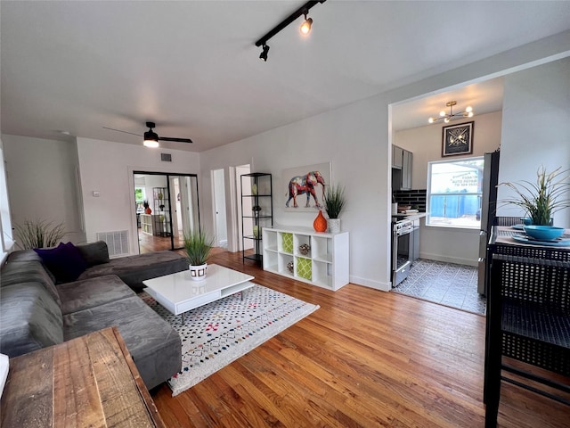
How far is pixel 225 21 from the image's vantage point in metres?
1.66

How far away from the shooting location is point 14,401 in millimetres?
674

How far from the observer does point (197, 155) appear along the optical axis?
6141 millimetres

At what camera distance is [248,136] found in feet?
15.7

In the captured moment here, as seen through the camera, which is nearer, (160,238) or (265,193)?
(265,193)

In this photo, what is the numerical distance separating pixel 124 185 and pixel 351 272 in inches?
193

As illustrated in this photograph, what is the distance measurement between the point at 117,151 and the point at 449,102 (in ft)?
20.0

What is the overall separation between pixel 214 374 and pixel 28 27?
9.22ft

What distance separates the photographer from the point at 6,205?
307cm

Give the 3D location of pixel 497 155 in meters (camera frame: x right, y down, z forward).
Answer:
(2.54, -0.70, 2.77)

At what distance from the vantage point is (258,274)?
3941mm

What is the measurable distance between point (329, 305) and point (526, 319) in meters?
1.78

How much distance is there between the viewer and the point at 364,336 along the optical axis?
2.14 metres

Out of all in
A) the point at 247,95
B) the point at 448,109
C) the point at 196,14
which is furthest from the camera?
the point at 448,109

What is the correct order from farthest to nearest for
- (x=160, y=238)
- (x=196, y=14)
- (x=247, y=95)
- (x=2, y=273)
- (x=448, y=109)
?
(x=160, y=238), (x=448, y=109), (x=247, y=95), (x=2, y=273), (x=196, y=14)

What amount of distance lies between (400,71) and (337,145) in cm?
118

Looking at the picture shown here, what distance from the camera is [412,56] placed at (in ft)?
7.07

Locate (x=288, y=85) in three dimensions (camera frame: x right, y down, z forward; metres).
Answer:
(0.04, -1.46, 2.63)

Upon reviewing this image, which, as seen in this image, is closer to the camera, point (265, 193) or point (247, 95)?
point (247, 95)

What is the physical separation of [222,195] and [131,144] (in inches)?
88.8

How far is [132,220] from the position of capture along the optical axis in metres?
5.08

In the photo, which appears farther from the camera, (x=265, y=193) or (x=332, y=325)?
(x=265, y=193)

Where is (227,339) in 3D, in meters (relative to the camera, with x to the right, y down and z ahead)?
(-0.52, 1.14, 2.12)
